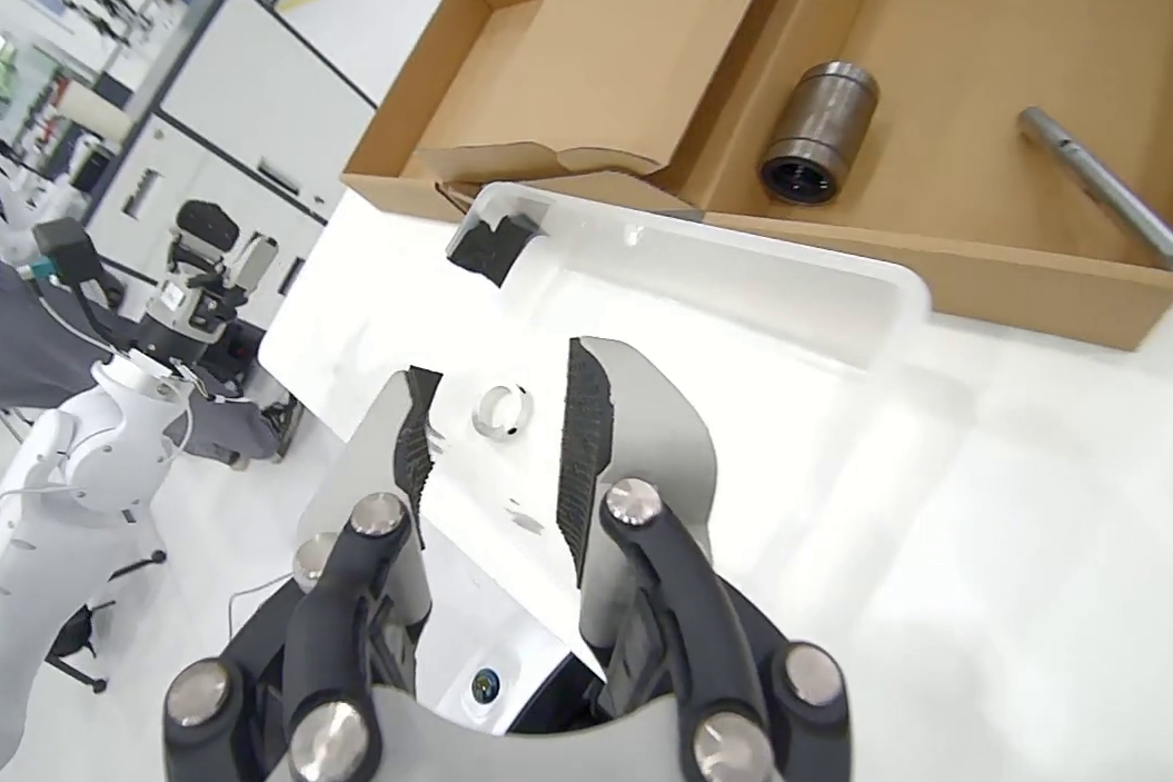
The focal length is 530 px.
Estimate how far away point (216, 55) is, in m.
1.22
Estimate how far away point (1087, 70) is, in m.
0.28
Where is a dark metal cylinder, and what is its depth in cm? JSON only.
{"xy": [819, 131], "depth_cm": 31.4}
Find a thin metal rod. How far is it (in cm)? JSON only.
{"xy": [1103, 188], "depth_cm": 22.4}
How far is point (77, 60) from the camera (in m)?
4.65
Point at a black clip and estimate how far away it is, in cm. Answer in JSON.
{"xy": [494, 247], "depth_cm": 40.9}
